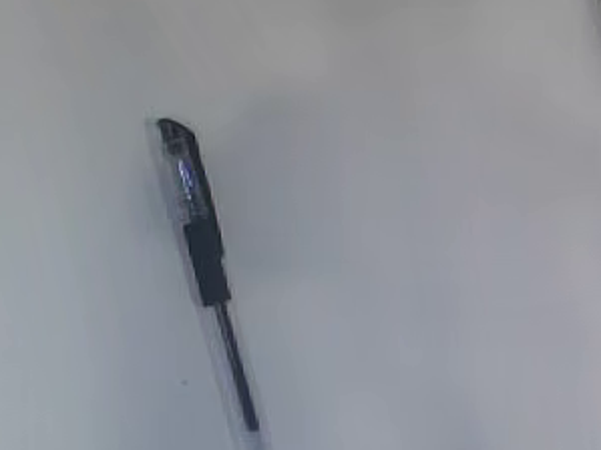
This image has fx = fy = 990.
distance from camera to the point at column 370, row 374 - 0.36 m
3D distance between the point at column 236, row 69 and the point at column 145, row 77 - 0.03 m
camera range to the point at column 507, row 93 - 0.40 m
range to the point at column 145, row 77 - 0.36 m
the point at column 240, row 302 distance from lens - 0.35 m
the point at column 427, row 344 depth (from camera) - 0.37 m
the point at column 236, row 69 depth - 0.37 m
